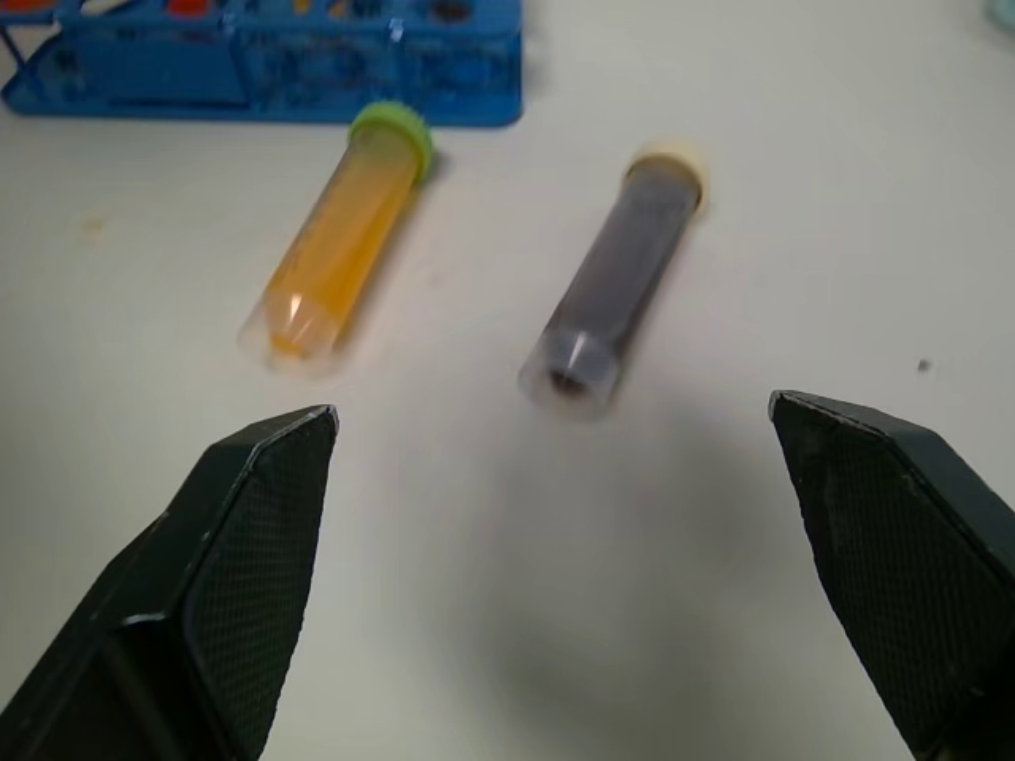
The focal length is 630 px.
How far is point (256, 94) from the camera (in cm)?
28.5
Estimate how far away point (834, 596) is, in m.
0.08
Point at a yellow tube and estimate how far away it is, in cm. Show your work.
Location: (337, 233)
Endpoints: (308, 216), (381, 255)
Span in pixels = sqrt((381 - 308)**2 + (255 - 216)**2) = 83 px
True span ~ 3.0 cm
Depth = focal length * true span / span in pixels = 630 * 3.0 / 83 = 22.8 cm
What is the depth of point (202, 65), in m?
0.28
